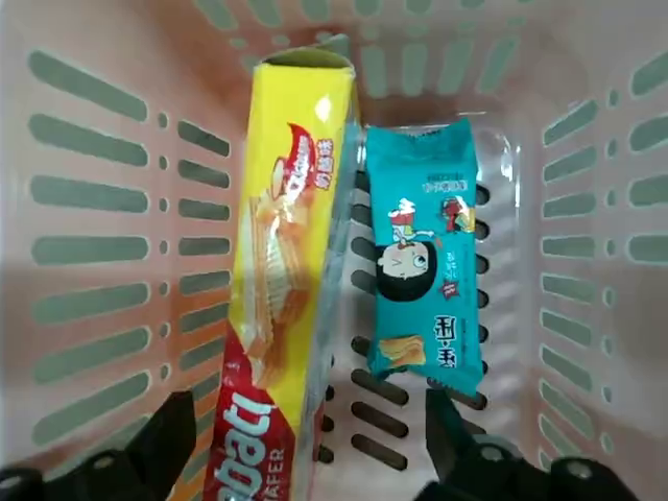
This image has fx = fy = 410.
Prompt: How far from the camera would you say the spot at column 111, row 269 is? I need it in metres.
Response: Close to 0.131 metres.

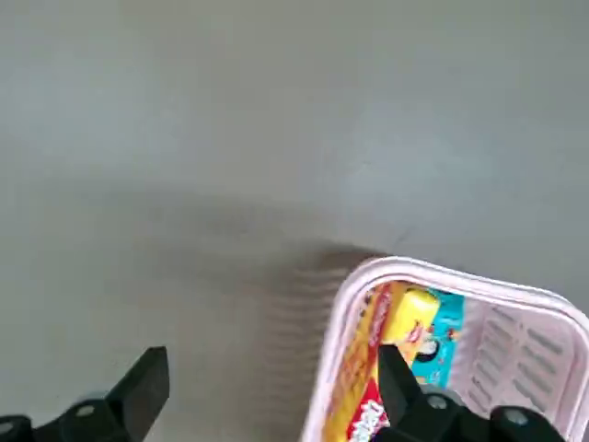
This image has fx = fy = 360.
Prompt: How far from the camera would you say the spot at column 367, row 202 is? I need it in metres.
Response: Close to 0.413 metres.

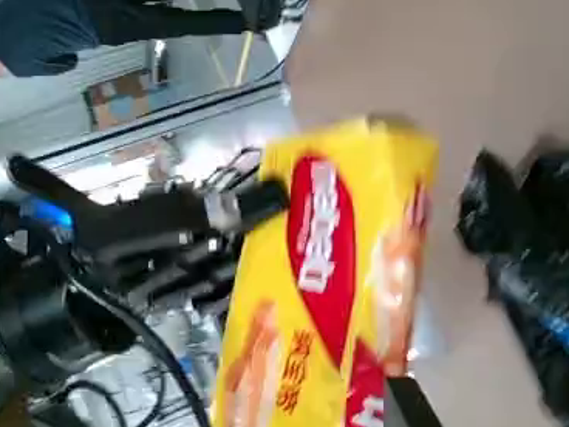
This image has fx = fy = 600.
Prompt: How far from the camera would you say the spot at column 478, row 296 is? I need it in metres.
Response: Close to 0.845 metres.

